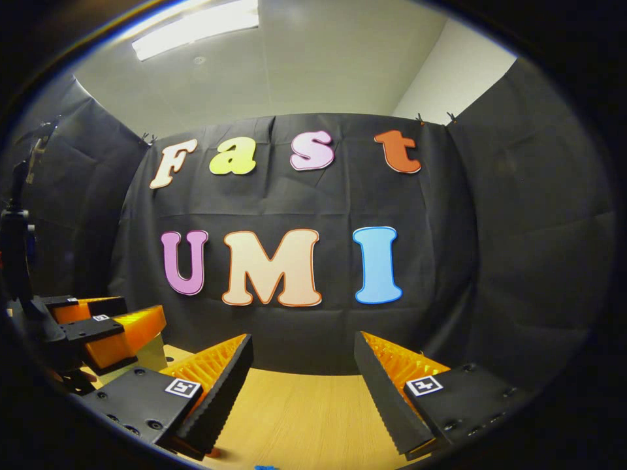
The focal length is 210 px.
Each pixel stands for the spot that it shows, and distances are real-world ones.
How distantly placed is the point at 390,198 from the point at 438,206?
0.722 ft

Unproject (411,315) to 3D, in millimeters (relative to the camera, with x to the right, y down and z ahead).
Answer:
(368, 336, 661)

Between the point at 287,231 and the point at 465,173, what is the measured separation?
91.9 centimetres

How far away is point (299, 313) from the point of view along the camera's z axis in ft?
2.297

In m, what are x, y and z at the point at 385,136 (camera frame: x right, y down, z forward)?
(0.356, -0.554, 0.882)

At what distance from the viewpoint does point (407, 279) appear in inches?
27.39

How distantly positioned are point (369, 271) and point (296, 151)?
66.3 cm

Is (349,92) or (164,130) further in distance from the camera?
(164,130)

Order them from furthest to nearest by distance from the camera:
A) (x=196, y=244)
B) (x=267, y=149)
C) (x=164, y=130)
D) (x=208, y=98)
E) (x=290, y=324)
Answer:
(x=164, y=130) > (x=208, y=98) > (x=267, y=149) > (x=196, y=244) > (x=290, y=324)

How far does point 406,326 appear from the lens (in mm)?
654

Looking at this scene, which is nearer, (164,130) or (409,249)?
(409,249)

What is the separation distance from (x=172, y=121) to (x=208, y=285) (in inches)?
107.98

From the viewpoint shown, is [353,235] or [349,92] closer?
[353,235]

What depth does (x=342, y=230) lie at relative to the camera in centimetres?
76.5

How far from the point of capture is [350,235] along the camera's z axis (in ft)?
2.480

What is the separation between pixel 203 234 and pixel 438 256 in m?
0.954

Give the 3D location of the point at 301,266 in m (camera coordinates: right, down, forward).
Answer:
(-0.043, 0.127, 0.742)

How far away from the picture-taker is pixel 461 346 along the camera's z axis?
2.009ft

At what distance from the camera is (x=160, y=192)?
2.824 ft

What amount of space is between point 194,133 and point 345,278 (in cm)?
121.8

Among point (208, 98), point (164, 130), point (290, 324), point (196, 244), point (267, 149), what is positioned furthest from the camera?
point (164, 130)

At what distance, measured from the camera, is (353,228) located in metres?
0.763

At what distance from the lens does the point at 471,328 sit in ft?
2.047
